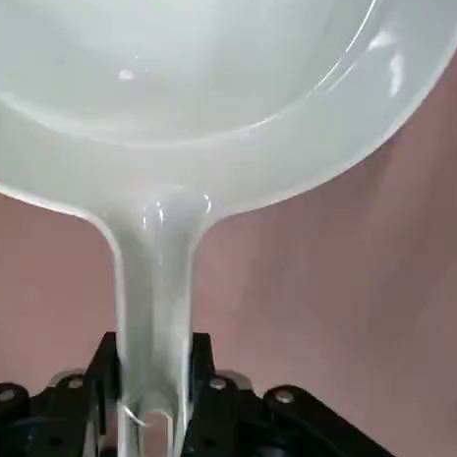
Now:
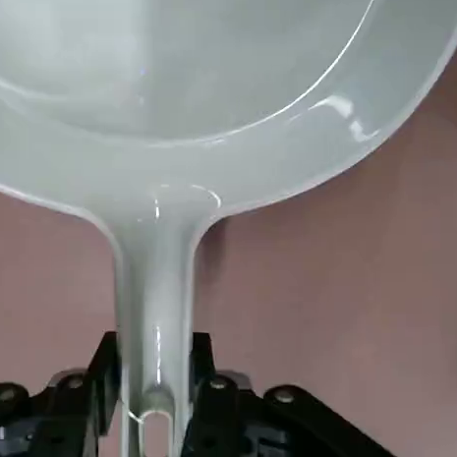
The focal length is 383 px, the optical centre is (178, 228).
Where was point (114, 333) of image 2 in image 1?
on the gripper
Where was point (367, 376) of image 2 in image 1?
[388, 392]
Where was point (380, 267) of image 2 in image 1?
[409, 332]
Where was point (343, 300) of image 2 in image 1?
[381, 343]
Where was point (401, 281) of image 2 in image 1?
[422, 343]
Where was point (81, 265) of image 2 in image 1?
[232, 284]
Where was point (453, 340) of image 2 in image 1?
[454, 389]
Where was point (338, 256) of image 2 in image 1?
[382, 318]
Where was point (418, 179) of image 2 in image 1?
[443, 291]
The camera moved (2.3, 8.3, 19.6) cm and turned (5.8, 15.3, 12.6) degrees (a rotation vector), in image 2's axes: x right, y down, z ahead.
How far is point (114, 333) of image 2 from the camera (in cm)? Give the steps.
In image 1: it moves with the camera, so can't triangulate
Estimated depth: about 14.4 cm
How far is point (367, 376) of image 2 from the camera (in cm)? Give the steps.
In image 1: (388, 392)
Lens distortion: small
Without the rotation = (388, 392) rotated by (-5.8, -15.3, -12.6) degrees = (307, 382)
Disparity in x = 307 - 367 = -60 px
Pixels from centre = 307 - 178 = 129 px
Depth = (focal length * move right - pixels from centre * move ahead) / disparity = (383 * 2.3 - 129 * 19.6) / (-60) = (880.9 - 2528.4) / (-60) = -1647.5 / (-60) = 27.5 cm
